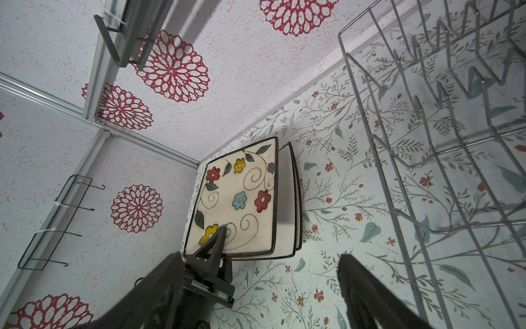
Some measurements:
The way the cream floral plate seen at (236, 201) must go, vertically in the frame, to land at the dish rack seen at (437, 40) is up.
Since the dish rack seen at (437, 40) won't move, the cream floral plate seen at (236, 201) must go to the right in the image to meet it.
